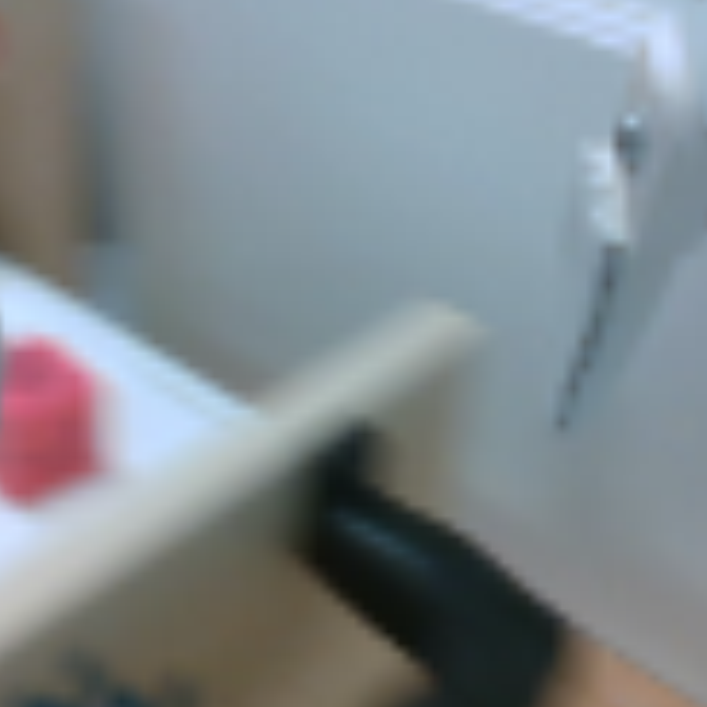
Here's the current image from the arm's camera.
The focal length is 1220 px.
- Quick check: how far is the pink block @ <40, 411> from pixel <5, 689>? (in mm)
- Around 115 millimeters
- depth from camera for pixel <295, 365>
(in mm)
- Around 482 millimeters
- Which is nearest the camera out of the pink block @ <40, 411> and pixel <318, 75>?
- The pink block @ <40, 411>
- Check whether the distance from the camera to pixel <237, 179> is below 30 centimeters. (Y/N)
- N
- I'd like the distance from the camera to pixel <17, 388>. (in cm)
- Around 36.8 centimeters
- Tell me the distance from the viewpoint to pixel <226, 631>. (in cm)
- Around 30.2 centimeters
